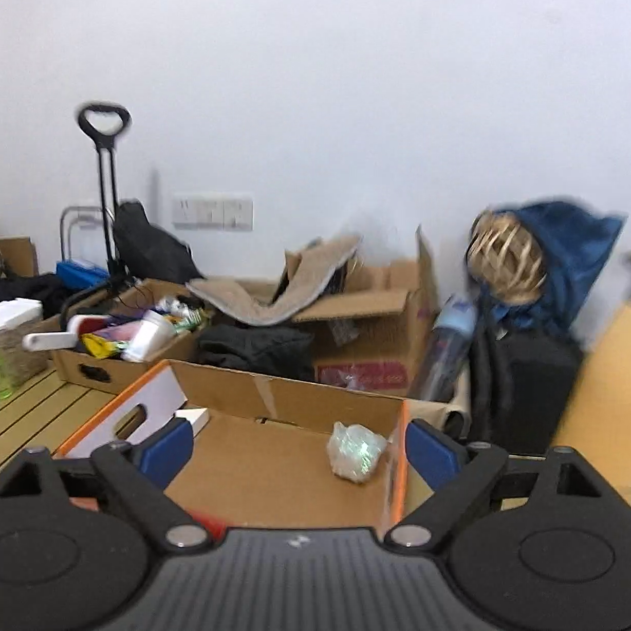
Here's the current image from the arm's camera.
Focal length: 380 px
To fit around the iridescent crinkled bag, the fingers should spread 5.9 cm.
